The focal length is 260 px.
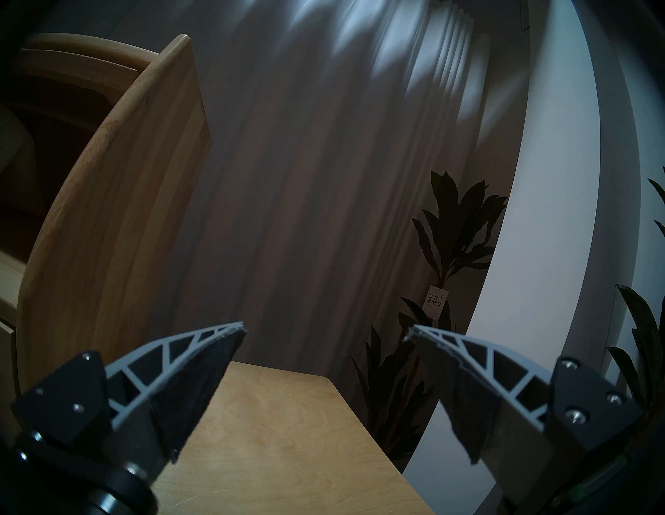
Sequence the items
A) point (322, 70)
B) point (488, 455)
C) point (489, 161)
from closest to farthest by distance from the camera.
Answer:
point (488, 455) < point (322, 70) < point (489, 161)

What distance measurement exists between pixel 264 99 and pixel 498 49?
1931 millimetres

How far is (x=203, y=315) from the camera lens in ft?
3.227

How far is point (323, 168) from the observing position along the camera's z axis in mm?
1122

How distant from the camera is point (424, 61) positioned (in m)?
1.309

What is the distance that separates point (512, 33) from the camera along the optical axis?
4.826ft

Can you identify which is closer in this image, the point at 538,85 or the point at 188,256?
the point at 538,85

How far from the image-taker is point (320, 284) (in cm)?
114.0

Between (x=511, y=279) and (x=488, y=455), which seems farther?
(x=511, y=279)

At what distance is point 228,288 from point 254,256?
17.0 cm

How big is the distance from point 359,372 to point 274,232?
2.527 ft

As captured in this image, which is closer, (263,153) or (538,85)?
(538,85)

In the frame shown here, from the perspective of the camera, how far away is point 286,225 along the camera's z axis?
107.5 cm

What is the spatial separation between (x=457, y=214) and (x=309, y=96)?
828 millimetres

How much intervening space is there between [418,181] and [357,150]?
0.390m

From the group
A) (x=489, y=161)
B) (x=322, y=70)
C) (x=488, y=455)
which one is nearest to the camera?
(x=488, y=455)

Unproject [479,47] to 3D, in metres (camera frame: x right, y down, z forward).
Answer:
(1.103, -1.516, 1.512)

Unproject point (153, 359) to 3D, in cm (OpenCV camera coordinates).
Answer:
(-5.2, 3.1, 6.8)

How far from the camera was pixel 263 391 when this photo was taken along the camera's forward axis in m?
0.429

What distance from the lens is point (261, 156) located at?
3.357 ft

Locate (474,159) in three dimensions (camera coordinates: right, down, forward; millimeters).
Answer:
(957, -627, 1559)

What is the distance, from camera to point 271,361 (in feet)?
3.610

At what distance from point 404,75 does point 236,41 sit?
0.862 m
